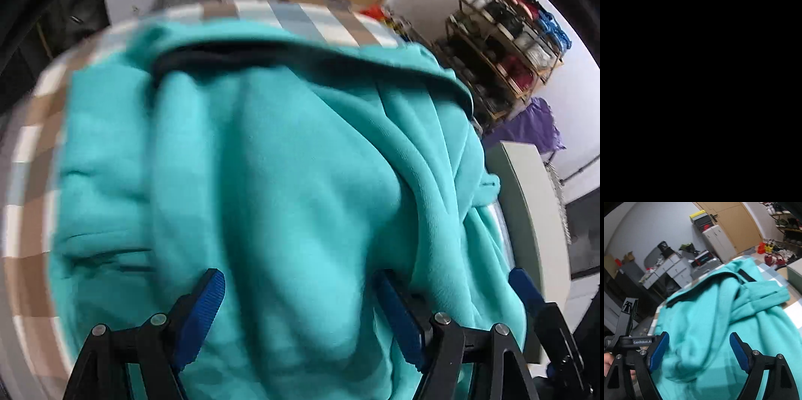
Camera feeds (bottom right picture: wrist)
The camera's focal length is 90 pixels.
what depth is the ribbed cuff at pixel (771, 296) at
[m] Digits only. 0.18
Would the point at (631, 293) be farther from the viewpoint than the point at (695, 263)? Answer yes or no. Yes.
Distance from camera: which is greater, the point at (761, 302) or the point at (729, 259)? point at (729, 259)
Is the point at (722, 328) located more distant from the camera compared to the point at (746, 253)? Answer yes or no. No.
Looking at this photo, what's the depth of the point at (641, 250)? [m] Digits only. 1.65
